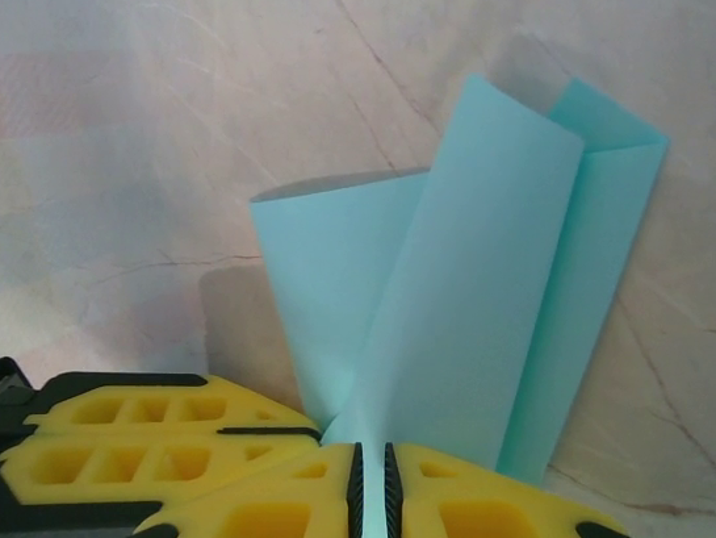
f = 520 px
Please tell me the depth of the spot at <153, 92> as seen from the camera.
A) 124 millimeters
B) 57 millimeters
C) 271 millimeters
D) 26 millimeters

A) 124 millimeters

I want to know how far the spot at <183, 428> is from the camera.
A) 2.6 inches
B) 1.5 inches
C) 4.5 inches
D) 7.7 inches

C) 4.5 inches

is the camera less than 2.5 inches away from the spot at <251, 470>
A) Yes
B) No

B) No

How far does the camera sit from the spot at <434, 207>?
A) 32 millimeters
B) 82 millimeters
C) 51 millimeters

B) 82 millimeters

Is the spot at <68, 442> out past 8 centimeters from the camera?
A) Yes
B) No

A) Yes

